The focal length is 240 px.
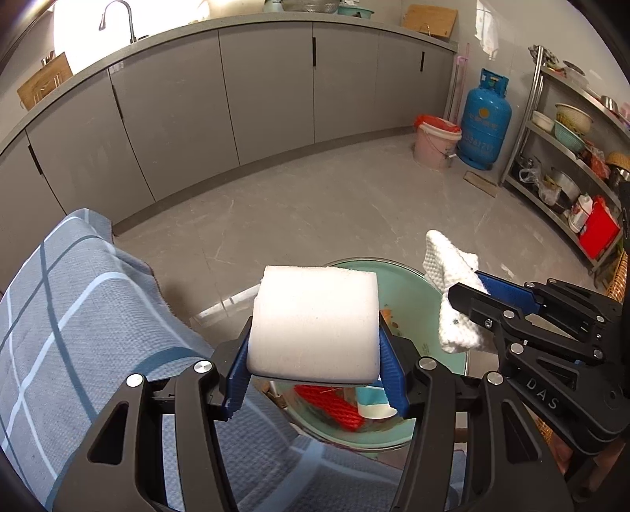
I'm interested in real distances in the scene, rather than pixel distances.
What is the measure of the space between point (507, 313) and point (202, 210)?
1.070 m

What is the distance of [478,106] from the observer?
0.940 meters

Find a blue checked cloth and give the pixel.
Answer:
[71,315]

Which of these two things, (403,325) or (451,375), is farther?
(403,325)

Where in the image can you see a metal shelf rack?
[571,157]

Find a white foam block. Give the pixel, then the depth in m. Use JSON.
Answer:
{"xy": [315, 319], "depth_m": 0.100}

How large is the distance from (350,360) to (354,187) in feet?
3.404

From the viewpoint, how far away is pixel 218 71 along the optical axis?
0.665 metres

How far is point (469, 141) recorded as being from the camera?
1139 millimetres

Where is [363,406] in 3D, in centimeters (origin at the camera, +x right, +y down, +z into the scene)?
(6.1, 17.3, 24.3)

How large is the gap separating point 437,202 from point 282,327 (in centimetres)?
111.5

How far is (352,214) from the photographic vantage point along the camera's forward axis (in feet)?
3.065

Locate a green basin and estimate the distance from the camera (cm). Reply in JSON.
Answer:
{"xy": [413, 283], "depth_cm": 28.1}

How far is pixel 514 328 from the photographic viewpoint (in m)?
0.081

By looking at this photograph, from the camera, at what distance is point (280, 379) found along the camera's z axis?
0.090 m

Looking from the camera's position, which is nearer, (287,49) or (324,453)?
(324,453)

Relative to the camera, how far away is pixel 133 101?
55.3cm

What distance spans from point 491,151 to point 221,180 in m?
1.565

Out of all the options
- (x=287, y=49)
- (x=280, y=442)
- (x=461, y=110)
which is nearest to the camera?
(x=280, y=442)

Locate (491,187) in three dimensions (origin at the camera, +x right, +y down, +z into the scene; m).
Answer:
(1.066, -0.421, 1.110)

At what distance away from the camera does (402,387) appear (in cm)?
6.8
